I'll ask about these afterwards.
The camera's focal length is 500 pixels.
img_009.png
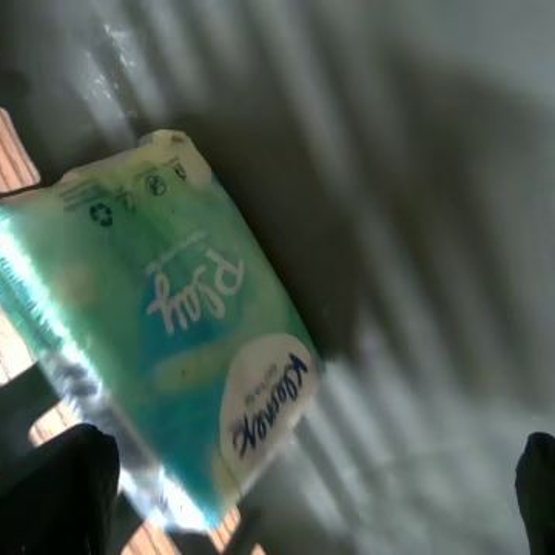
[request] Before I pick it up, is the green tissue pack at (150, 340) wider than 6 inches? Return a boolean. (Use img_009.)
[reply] False
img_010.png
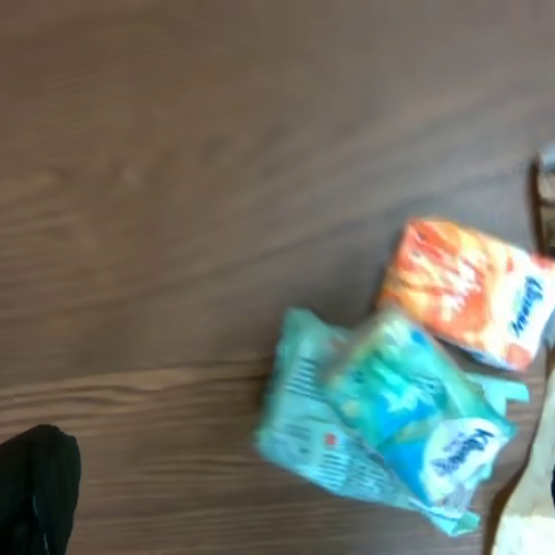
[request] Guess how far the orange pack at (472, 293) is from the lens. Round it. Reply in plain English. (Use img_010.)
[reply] The estimated depth of the orange pack at (472, 293) from the camera is 9 inches.
